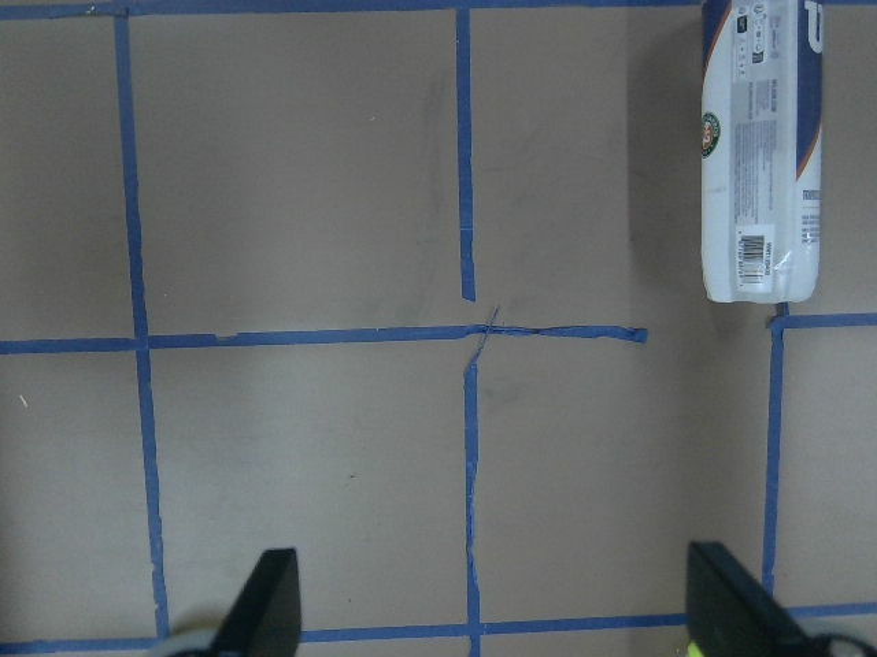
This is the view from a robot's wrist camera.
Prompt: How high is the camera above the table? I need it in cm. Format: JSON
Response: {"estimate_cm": 47.6}

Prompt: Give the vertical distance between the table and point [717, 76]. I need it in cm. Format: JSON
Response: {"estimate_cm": 5.0}

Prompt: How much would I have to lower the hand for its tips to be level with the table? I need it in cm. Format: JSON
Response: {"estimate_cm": 32.3}

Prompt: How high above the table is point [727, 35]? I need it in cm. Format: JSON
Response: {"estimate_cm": 5.7}

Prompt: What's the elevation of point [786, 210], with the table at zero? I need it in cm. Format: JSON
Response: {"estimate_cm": 7.2}

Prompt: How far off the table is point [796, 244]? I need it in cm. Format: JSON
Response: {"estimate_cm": 7.2}

